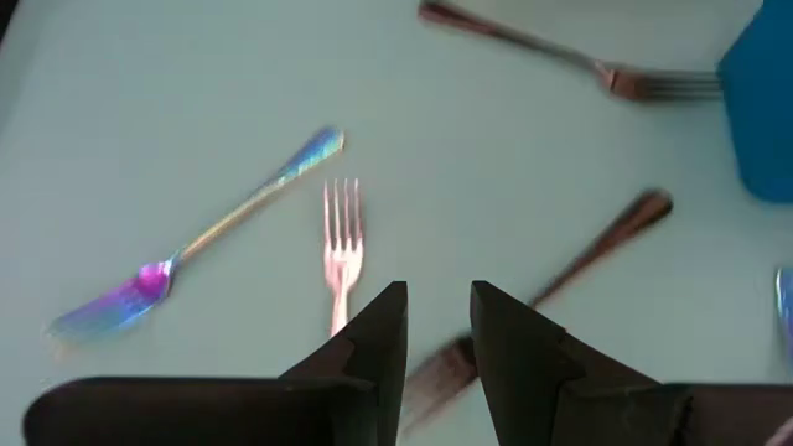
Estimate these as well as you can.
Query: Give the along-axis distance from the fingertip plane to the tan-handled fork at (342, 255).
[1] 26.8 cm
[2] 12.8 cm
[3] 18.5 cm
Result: 2
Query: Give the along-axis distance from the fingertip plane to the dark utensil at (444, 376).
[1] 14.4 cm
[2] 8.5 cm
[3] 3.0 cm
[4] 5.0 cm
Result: 2
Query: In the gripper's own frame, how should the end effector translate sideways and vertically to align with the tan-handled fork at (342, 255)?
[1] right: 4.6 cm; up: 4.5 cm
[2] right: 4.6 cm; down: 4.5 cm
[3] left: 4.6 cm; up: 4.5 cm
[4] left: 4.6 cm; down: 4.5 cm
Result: 4
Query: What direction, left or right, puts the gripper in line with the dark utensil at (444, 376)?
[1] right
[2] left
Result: 1
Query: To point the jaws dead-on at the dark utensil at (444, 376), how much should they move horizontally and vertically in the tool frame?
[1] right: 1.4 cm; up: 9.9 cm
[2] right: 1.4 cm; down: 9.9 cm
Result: 2
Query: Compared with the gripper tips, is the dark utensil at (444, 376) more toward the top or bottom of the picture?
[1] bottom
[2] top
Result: 1
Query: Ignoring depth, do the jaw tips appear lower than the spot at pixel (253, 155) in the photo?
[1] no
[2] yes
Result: 2
